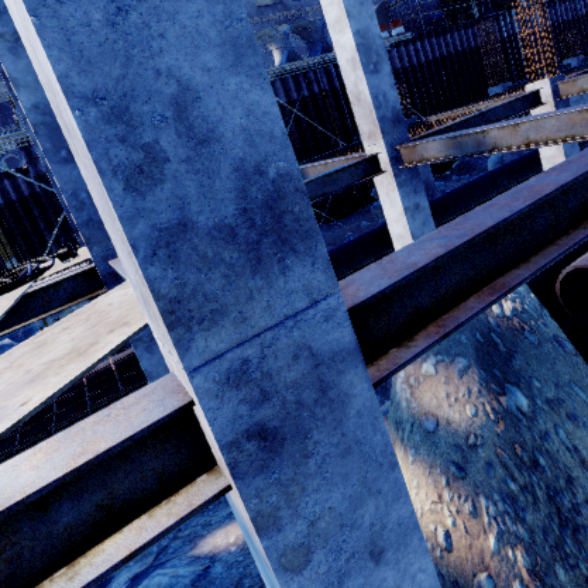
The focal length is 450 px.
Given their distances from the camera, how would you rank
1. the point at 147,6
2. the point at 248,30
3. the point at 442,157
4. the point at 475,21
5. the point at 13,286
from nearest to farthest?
the point at 147,6
the point at 248,30
the point at 13,286
the point at 442,157
the point at 475,21

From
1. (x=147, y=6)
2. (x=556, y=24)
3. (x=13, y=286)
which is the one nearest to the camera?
(x=147, y=6)

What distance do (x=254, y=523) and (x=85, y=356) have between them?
1294 millimetres

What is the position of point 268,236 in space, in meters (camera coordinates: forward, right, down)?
(1.51, -0.08, -0.20)

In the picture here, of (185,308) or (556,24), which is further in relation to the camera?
(556,24)

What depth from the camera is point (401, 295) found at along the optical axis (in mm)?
2162

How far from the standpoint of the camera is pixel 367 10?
23.2 ft

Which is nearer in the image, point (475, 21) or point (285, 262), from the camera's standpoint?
point (285, 262)

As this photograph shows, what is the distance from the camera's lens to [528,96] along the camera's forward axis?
9490 millimetres

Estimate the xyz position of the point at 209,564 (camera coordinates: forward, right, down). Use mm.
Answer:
(6495, -1079, 3467)

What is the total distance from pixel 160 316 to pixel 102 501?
0.73 m

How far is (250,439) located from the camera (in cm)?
160

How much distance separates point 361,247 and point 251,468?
9302 mm

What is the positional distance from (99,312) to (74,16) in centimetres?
238

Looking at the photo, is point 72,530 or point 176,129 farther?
point 72,530

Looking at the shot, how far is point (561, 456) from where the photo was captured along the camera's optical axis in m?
4.37

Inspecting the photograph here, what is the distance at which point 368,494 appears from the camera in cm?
187

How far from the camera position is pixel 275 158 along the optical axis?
4.86 ft

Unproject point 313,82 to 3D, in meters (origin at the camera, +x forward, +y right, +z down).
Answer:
(16.91, 0.79, -8.43)

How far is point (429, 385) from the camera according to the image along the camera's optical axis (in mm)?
4387

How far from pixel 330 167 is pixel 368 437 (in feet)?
29.1

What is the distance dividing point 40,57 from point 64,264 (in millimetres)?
6622

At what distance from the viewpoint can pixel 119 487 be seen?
171cm
